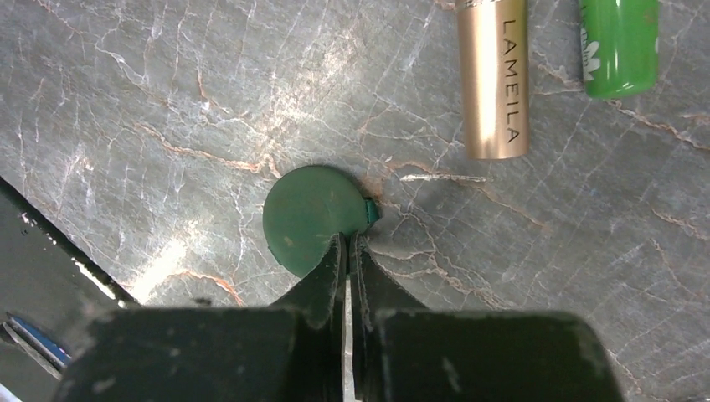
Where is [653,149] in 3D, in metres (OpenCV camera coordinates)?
(0.104, -0.018, 0.124)

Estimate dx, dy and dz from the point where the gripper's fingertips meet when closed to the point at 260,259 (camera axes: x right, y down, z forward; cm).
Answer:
(-4.1, 1.0, 1.8)

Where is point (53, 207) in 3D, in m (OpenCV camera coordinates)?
(-0.153, 0.003, 0.183)

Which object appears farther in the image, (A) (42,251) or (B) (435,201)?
(A) (42,251)

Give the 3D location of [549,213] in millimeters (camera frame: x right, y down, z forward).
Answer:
(74, 4, 136)

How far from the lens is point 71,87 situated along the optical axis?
0.530 ft

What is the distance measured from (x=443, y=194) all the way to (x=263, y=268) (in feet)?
0.29

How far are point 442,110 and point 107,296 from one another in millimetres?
193

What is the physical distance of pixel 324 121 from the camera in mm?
144

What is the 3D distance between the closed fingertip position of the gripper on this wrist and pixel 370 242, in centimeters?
1.0

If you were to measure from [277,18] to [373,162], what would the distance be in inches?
2.58

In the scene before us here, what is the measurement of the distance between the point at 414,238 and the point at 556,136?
0.06m

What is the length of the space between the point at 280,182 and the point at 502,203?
8.8 cm

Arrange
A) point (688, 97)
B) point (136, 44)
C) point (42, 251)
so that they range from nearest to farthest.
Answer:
point (688, 97), point (136, 44), point (42, 251)

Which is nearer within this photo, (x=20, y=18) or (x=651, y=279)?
(x=651, y=279)

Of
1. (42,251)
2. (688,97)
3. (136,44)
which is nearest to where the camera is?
(688,97)

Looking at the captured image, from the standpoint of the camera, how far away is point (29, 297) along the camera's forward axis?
0.20 meters

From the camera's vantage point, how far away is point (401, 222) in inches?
5.86

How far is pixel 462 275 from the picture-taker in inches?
5.91

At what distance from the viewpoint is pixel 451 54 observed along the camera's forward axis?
0.13 m

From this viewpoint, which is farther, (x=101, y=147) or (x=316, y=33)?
(x=101, y=147)

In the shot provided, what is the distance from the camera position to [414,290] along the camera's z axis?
0.16 metres

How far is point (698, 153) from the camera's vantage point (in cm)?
12.2

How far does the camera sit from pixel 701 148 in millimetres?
121

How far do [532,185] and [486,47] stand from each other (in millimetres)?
53

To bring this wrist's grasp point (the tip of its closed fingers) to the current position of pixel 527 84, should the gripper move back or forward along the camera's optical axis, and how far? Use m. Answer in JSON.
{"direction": "back", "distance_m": 0.029}

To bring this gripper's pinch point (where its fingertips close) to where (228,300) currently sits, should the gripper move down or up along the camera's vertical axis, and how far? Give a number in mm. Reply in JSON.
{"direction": "down", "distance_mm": 31}
